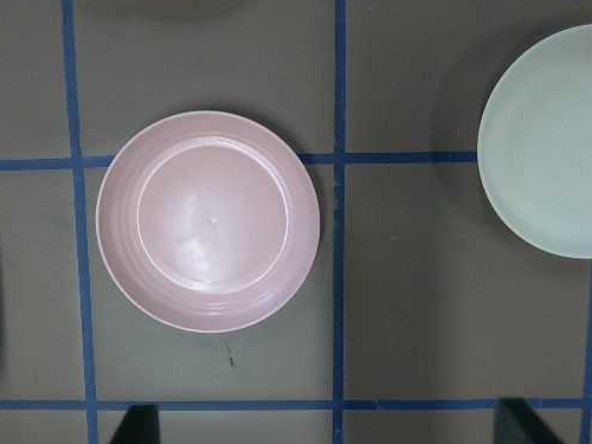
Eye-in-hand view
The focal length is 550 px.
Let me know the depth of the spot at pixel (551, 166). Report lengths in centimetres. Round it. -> That's 50 cm.
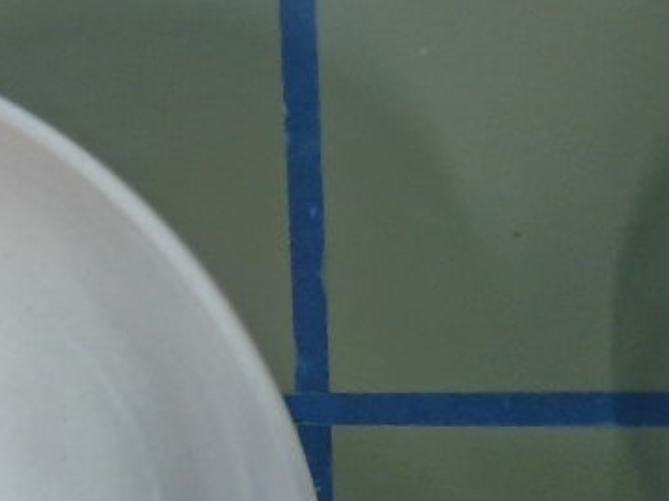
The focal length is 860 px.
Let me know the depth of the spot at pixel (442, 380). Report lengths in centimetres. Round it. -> That's 24 cm.
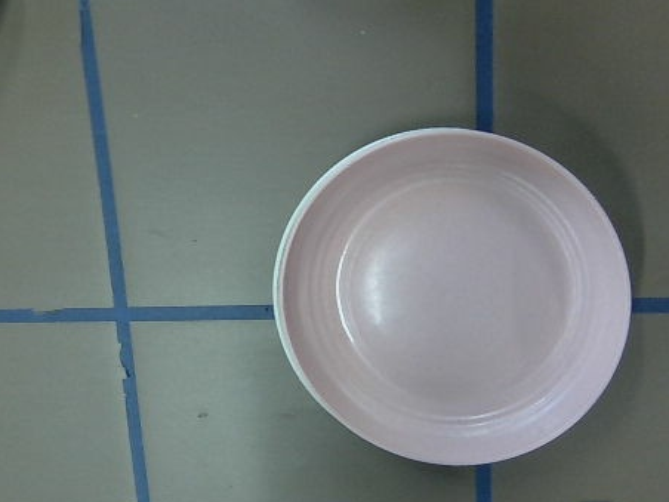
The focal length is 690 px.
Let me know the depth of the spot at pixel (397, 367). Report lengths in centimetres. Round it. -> That's 44 cm.
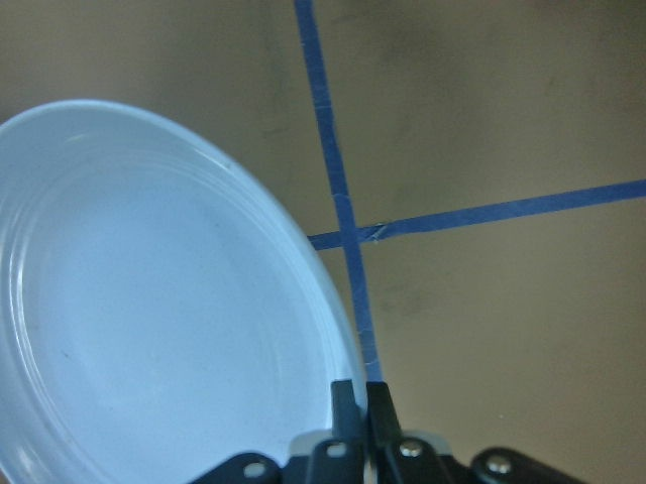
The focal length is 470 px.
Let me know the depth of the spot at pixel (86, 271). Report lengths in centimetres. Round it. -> That's 21 cm.
